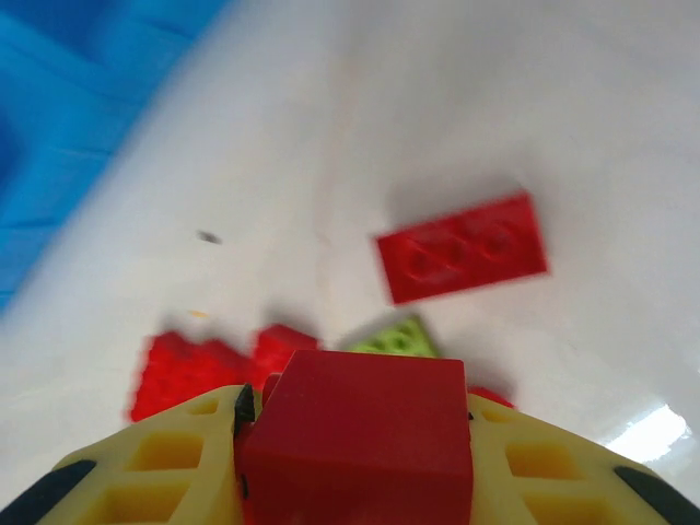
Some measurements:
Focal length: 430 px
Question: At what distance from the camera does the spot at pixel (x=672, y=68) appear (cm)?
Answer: around 14.9 cm

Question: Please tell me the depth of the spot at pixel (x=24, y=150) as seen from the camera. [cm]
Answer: around 21.8 cm

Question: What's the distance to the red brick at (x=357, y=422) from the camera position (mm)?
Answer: around 72 mm

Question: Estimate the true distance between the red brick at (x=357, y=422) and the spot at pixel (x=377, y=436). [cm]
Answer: around 0.5 cm

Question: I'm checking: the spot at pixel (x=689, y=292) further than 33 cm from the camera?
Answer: no

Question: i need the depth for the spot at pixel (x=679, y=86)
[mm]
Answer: around 148 mm

